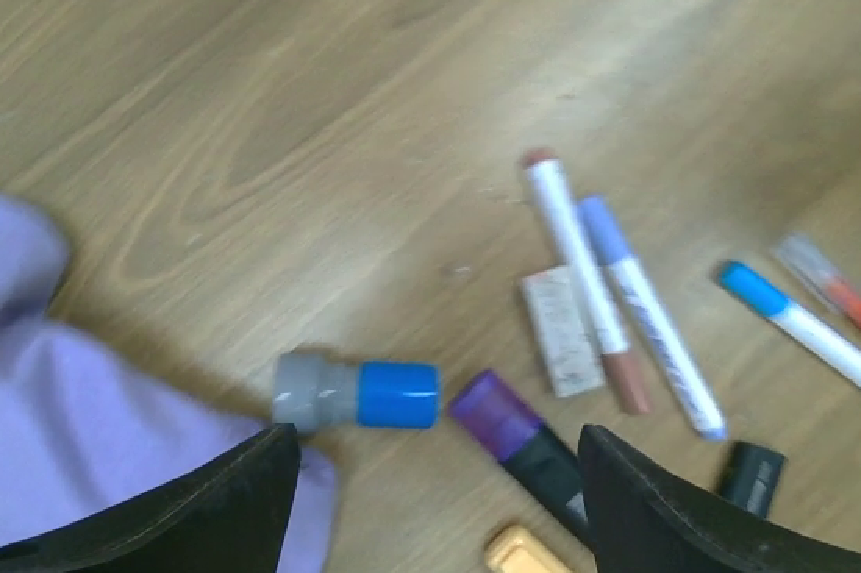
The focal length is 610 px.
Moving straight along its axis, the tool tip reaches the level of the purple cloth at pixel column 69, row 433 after 3.9 cm.
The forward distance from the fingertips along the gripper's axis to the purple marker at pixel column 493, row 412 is 6.7 cm.
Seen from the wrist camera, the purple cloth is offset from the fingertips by 13.6 cm to the left.
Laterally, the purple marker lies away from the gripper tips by 1.9 cm to the right.
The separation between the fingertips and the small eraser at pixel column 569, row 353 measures 12.5 cm.
